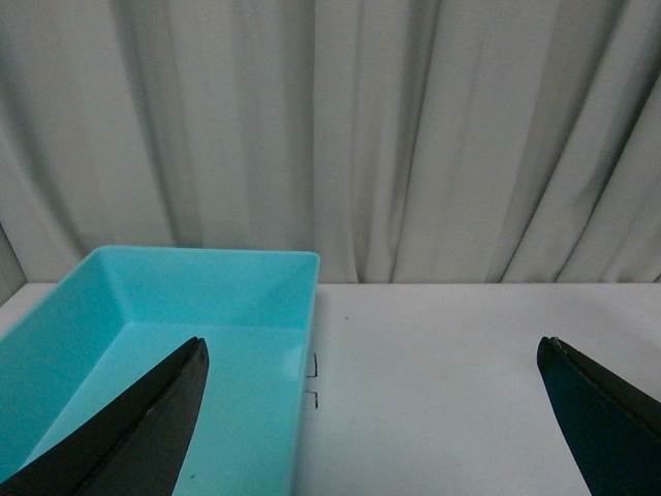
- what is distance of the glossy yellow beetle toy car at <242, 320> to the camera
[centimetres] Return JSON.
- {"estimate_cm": null}
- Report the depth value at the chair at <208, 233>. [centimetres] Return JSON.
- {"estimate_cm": null}
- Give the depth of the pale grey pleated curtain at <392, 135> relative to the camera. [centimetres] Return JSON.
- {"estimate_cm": 44.8}
